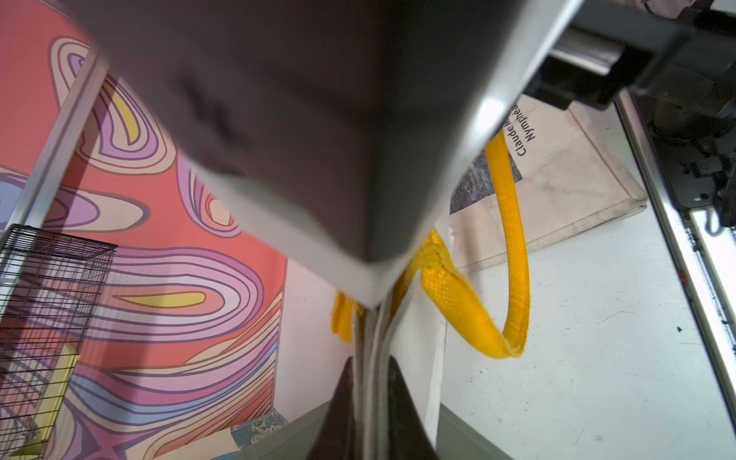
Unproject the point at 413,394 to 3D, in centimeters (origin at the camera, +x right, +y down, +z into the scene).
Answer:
(2.2, 7.7, 12.6)

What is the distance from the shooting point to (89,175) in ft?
1.546

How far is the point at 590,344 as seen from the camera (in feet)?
1.012

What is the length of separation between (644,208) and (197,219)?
78.1cm

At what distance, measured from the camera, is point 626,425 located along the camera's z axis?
276 mm

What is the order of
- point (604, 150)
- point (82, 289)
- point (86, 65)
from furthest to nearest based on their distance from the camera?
point (86, 65)
point (82, 289)
point (604, 150)

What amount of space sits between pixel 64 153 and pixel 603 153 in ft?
2.666

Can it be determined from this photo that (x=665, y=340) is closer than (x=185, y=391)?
Yes

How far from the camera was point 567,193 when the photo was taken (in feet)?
1.162

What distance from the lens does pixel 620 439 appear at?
0.276 m

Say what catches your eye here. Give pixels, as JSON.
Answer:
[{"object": "yellow handle", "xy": [514, 247]}]

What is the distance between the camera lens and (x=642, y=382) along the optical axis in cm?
27.7

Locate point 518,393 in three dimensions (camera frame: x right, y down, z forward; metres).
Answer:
(0.195, 0.206, 0.337)

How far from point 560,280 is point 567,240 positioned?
52 millimetres

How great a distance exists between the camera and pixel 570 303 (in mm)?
328

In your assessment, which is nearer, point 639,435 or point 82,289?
point 639,435

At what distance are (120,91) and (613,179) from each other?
2.827 ft

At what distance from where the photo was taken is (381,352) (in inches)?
3.35
